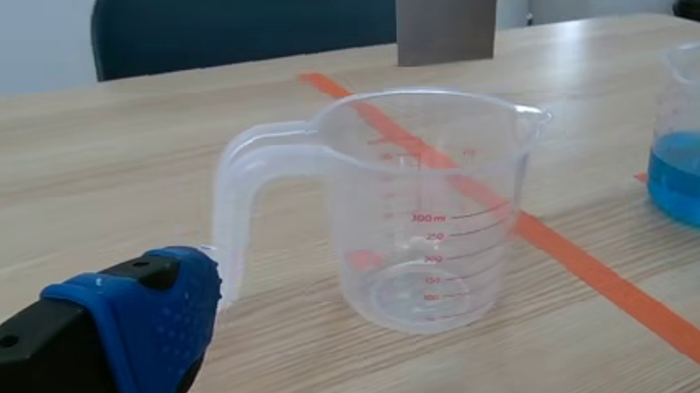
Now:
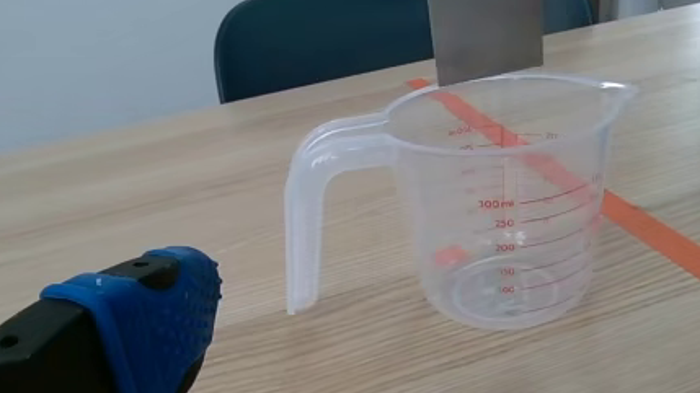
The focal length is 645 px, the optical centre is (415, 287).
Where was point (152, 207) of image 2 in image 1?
[34, 194]
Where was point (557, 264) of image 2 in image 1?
[475, 274]
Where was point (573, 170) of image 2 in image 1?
[496, 189]
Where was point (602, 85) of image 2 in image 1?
[518, 108]
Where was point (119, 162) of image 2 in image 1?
out of view
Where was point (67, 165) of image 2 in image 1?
out of view
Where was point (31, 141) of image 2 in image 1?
out of view
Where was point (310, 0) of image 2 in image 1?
out of view
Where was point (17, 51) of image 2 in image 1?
out of view
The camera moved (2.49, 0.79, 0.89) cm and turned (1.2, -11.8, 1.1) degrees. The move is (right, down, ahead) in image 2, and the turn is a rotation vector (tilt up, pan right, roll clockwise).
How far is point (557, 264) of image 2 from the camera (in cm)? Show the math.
In image 1: (475, 274)
Lens distortion: small
Without the rotation = (475, 274) rotated by (-1.2, 11.8, -1.1) degrees = (613, 285)
Parallax in x = 613 - 557 = 56 px
Pixels from centre = 613 - 415 = 198 px
Depth = (focal length * move right - pixels from centre * move ahead) / parallax = (645 * 2.49 - 198 * 0.89) / 56 = (1606.05 - 176.22) / 56 = 1429.83 / 56 = 25.5 cm
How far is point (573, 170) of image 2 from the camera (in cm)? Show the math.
In image 1: (496, 189)
Lens distortion: small
Without the rotation = (496, 189) rotated by (-1.2, 11.8, -1.1) degrees = (634, 195)
Parallax in x = 634 - 573 = 61 px
Pixels from centre = 634 - 415 = 219 px
Depth = (focal length * move right - pixels from centre * move ahead) / parallax = (645 * 2.49 - 219 * 0.89) / 61 = (1606.05 - 194.91) / 61 = 1411.14 / 61 = 23.1 cm
